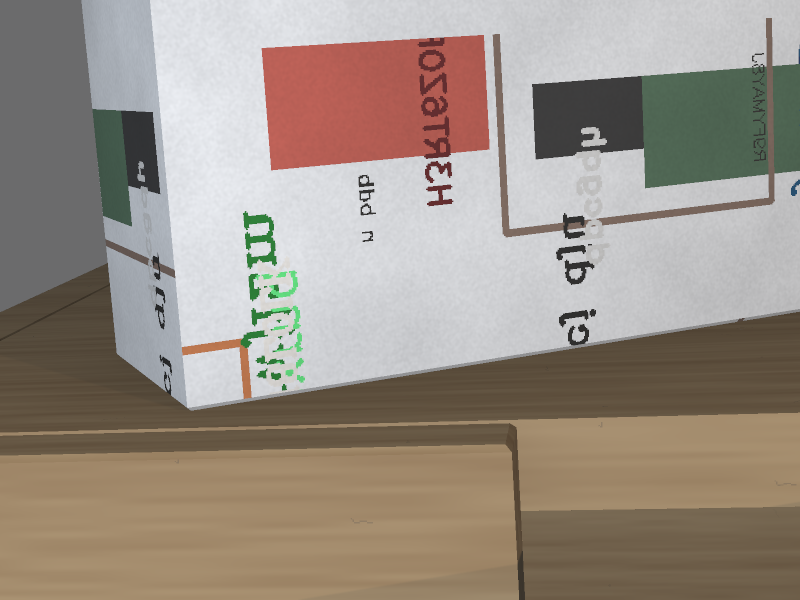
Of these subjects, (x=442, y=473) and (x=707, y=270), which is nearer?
(x=442, y=473)

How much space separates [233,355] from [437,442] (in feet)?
0.158

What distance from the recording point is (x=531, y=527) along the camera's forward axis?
462 millimetres

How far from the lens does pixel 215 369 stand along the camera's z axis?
9.63 inches

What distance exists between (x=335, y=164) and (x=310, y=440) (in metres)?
0.054

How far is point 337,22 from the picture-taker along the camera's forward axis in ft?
0.804

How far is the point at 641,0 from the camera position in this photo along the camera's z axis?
10.62 inches

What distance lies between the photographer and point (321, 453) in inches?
8.49

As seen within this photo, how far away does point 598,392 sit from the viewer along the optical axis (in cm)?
24.0

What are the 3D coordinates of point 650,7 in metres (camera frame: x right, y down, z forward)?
(0.049, -0.057, 0.271)

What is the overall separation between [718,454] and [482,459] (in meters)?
0.040

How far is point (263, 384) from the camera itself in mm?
249

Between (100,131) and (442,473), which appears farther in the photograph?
(100,131)

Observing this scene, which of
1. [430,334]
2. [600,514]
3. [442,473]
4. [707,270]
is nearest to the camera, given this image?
[442,473]

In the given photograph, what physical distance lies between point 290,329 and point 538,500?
0.055 m

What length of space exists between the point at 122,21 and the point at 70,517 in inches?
3.54

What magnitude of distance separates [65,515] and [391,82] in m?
0.095

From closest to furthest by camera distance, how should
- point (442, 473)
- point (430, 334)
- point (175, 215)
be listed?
1. point (442, 473)
2. point (175, 215)
3. point (430, 334)

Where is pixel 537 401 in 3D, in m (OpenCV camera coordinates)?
(0.023, 0.017, 0.236)

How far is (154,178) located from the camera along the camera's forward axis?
0.801 ft

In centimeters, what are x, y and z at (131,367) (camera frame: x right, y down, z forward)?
(-5.5, 1.4, 28.4)

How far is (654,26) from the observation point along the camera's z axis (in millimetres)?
272
